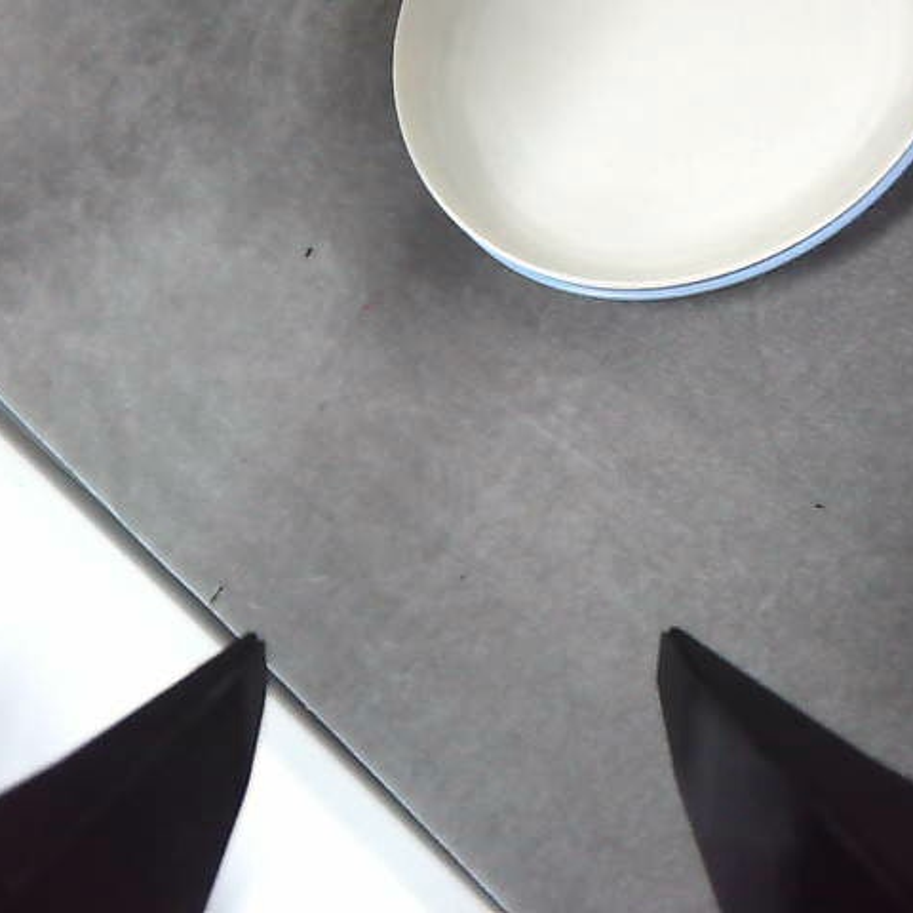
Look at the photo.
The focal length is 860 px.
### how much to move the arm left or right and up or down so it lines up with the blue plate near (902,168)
right 6 inches, up 2 inches

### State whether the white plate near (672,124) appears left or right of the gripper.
right

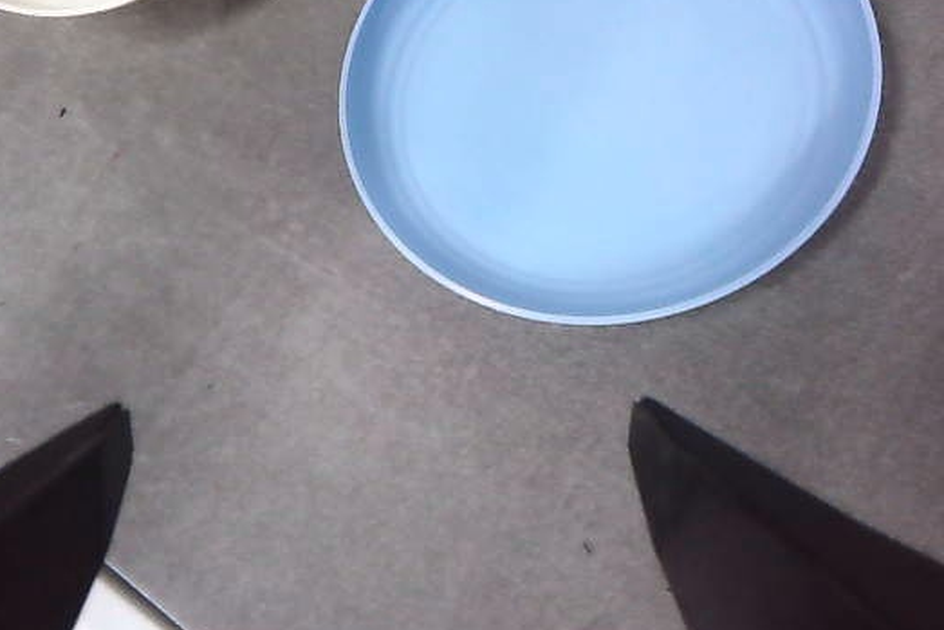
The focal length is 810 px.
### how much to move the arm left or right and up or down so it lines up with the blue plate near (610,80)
right 4 inches, up 0 inches

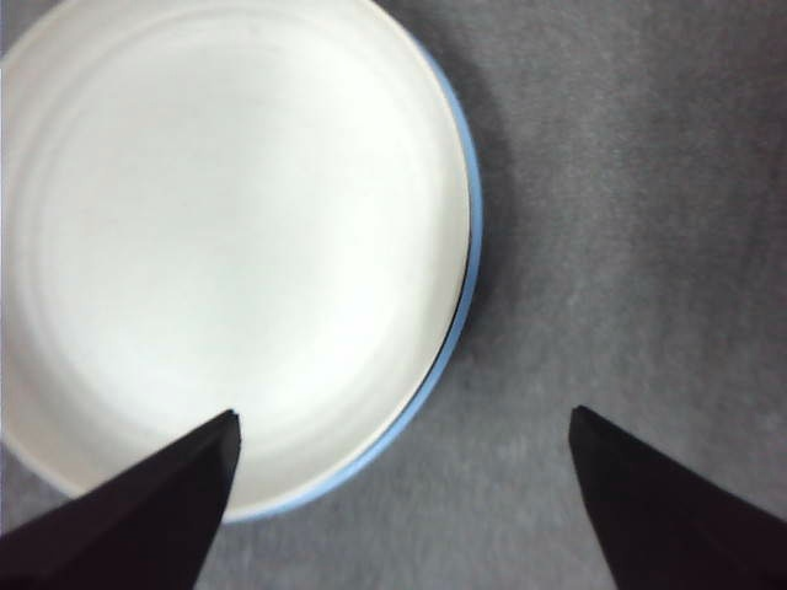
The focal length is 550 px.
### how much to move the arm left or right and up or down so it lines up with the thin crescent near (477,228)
right 1 inch, up 1 inch

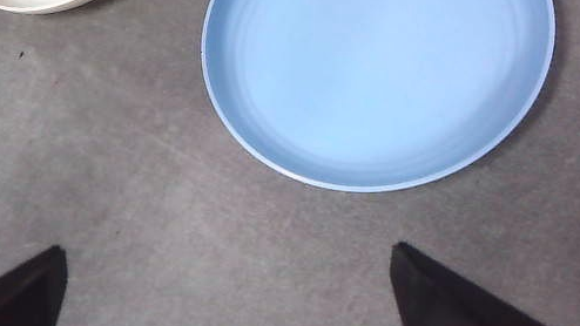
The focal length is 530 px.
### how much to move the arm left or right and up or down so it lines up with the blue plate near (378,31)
right 4 inches, up 1 inch

